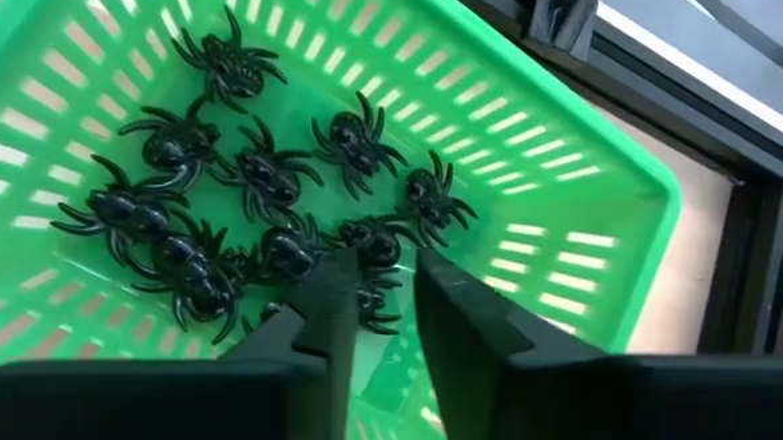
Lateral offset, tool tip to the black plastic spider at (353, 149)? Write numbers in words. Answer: one centimetre to the left
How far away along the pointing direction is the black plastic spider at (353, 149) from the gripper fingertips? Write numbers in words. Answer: four centimetres
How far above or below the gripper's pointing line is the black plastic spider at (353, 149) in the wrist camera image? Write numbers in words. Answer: two centimetres up
